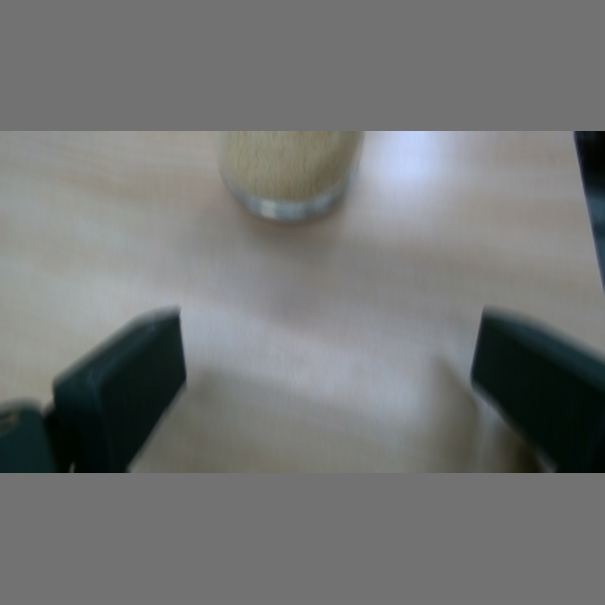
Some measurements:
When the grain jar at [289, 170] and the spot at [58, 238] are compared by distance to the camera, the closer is the grain jar at [289, 170].
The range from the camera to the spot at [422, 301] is 11.5 cm.
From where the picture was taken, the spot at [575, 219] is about 13.3 cm away.
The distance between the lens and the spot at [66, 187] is 14.6 cm.
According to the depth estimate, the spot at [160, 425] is 9.6 cm from the camera.
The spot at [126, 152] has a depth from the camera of 15.8 cm.
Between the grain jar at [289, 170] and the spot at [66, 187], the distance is 11.4 cm.
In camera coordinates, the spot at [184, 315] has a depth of 11.4 cm.
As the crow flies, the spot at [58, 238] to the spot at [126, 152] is 5.8 cm.
